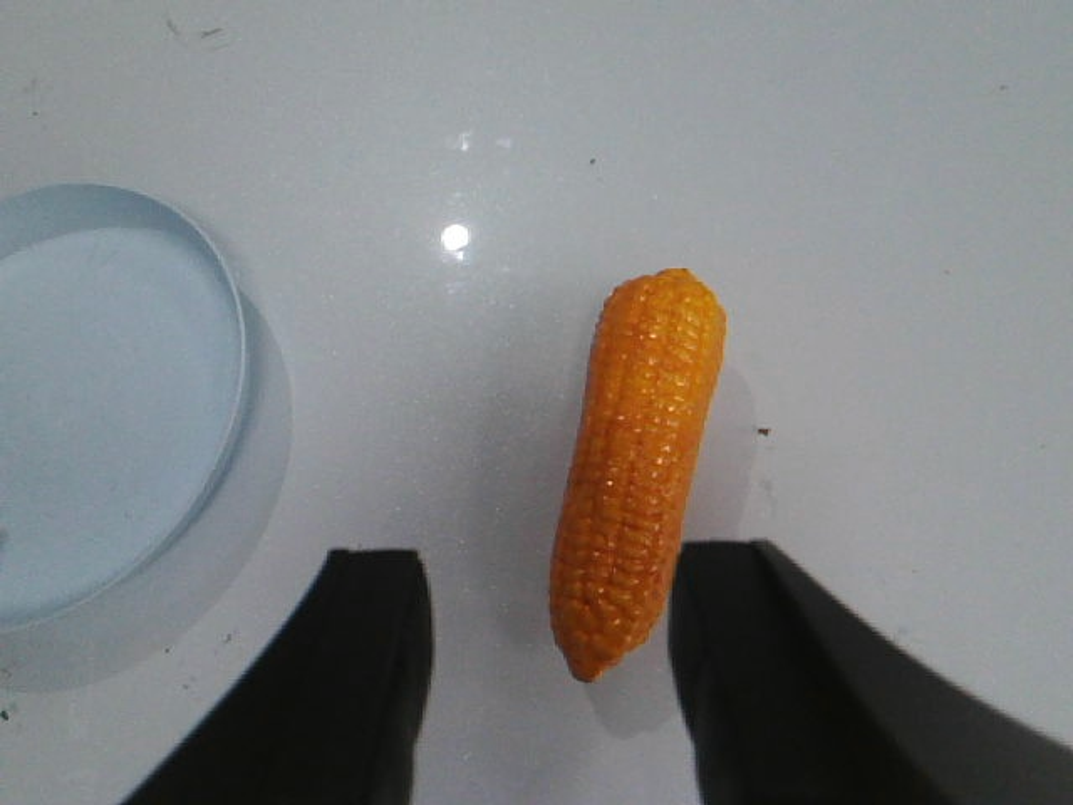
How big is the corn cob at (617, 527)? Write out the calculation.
True span: about 13.6 cm
Endpoints: (583, 680), (675, 269)
Span in pixels = sqrt((675 - 583)^2 + (680 - 269)^2) = 421 px
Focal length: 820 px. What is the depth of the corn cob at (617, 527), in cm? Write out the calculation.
Depth = focal length * true span / span in pixels = 820 * 13.6 / 421 = 26.5 cm
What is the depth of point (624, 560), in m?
0.25
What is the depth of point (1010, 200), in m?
0.32
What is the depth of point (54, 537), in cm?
32.4
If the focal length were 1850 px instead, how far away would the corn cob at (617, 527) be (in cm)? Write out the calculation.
Depth = focal length * true span / span in pixels = 1850 * 13.6 / 421 = 59.8 cm
